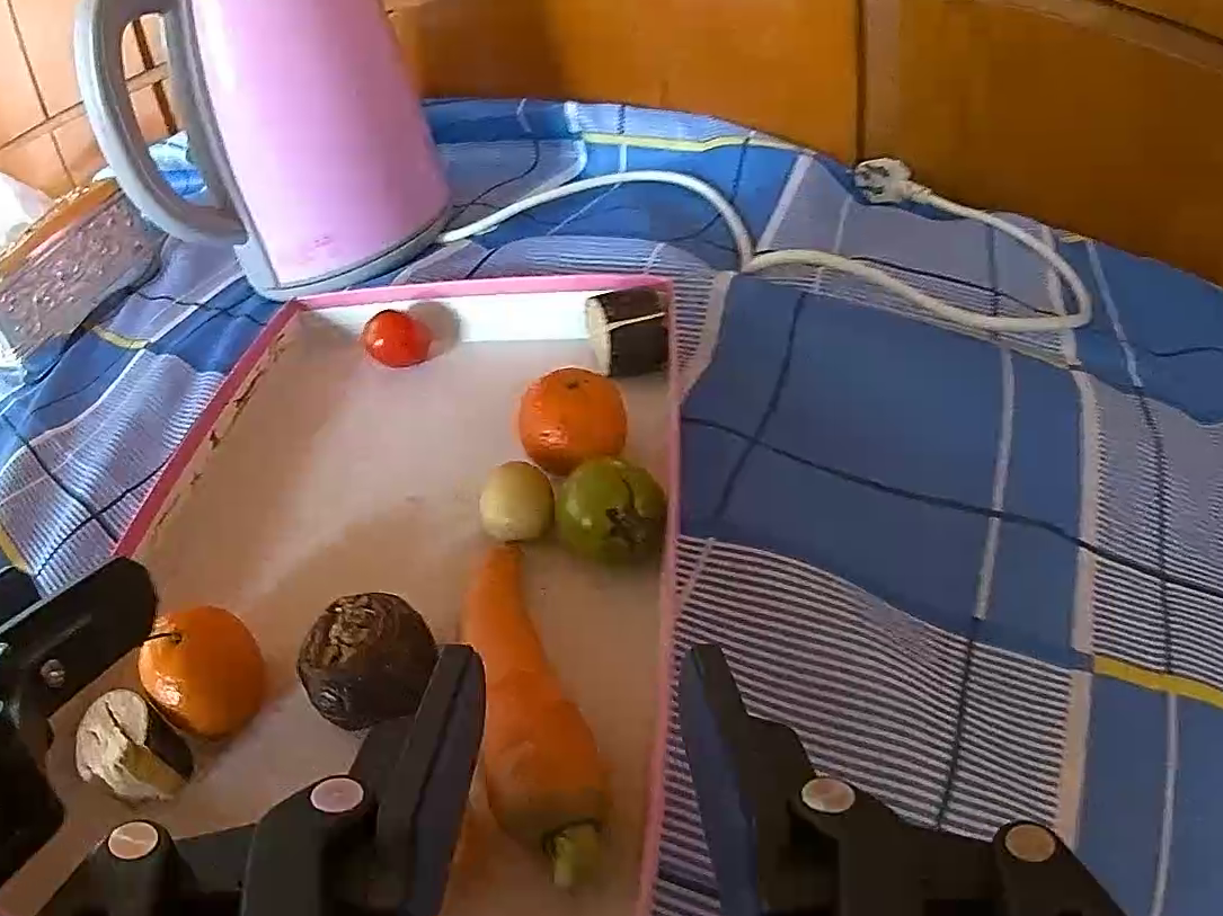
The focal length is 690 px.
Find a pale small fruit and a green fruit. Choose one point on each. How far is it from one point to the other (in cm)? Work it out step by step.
Pale small fruit: pixel (517, 500), depth ≈ 21.6 cm
Green fruit: pixel (610, 512), depth ≈ 19.8 cm
Offset across the image ≈ 2.8 cm
Depth offset = 21.6 − 19.8 = 1.8 cm
Distance = √(offset across the image² + depth offset²) = √(2.8² + 1.8²) = 3.3 cm
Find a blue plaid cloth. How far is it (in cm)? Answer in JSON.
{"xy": [1047, 537], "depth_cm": 20.3}
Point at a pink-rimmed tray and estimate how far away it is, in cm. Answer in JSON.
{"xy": [664, 594], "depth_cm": 17.8}
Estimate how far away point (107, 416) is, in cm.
33.6
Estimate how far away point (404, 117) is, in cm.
35.3
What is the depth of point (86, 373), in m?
0.388
